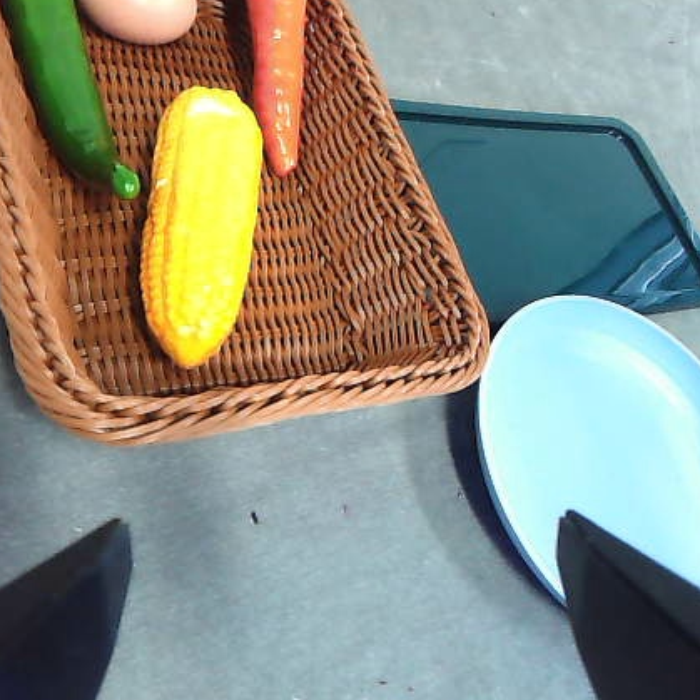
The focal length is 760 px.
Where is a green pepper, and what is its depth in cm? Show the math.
Position in the image: (59, 67)
Opposite edges: (29, 90), (91, 68)
Span in pixels = sqrt((91 - 29)^2 + (90 - 68)^2) = 66 px
Physical span ≈ 2.8 cm
Distance from the camera = focal length * physical span / span in pixels = 760 * 2.8 / 66 = 32.2 cm
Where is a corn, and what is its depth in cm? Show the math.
Position in the image: (201, 218)
Opposite edges: (146, 220), (253, 236)
Span in pixels = sqrt((253 - 146)^2 + (236 - 220)^2) = 108 px
Physical span ≈ 4.4 cm
Distance from the camera = focal length * physical span / span in pixels = 760 * 4.4 / 108 = 31.0 cm
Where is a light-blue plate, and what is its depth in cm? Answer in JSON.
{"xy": [627, 445], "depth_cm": 43.7}
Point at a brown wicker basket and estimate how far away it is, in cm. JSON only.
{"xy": [52, 371], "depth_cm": 24.3}
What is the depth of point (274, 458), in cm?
33.4
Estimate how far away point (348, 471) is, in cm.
34.7
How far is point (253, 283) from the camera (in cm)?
35.8
